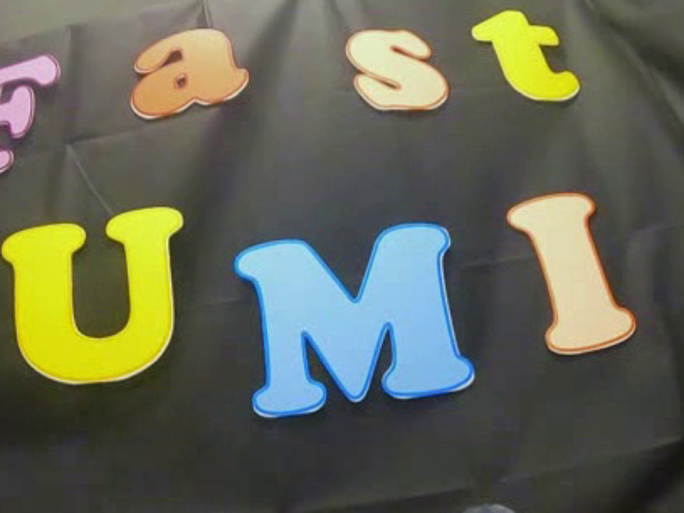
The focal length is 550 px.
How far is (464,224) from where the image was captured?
92.9 cm

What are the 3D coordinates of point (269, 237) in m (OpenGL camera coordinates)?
(-0.117, 0.036, -0.908)

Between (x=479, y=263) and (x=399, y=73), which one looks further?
(x=399, y=73)

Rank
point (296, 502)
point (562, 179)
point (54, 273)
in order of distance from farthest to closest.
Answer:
point (562, 179) > point (54, 273) > point (296, 502)

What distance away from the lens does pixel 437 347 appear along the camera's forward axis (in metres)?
0.853

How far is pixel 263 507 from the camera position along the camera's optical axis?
754 mm

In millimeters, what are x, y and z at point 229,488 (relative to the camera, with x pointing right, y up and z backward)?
(-162, -405, -760)

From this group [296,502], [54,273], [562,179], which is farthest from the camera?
[562,179]

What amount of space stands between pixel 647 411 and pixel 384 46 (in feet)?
3.005

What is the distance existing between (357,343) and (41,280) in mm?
553

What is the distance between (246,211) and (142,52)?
0.500m

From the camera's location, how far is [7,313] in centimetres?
82.4

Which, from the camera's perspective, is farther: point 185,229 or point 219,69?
point 219,69

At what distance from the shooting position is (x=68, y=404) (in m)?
0.782

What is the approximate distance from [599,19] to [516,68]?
391 mm

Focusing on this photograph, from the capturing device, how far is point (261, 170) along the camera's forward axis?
95.4 cm

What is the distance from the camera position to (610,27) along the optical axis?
114.4 centimetres

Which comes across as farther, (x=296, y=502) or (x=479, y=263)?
(x=479, y=263)

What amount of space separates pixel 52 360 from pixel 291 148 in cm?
59.2

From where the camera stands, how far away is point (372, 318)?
0.867 m

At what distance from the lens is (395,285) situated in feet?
2.911

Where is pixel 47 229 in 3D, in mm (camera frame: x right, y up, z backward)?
(-516, 71, -886)

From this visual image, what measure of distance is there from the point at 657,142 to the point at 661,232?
247mm
